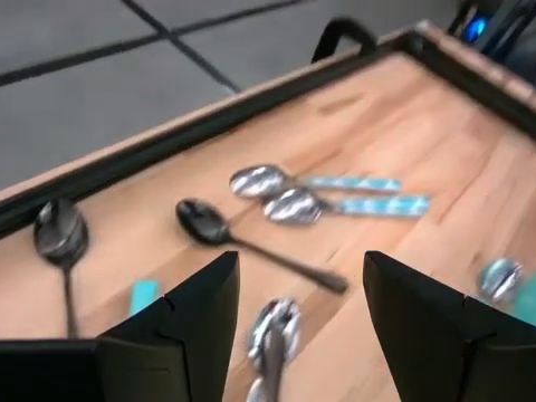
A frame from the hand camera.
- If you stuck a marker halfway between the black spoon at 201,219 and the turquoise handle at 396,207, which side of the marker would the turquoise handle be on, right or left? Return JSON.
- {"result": "right"}
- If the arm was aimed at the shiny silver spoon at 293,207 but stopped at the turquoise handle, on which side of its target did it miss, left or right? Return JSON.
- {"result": "right"}
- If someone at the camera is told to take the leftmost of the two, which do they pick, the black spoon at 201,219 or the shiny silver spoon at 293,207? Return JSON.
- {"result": "the black spoon"}
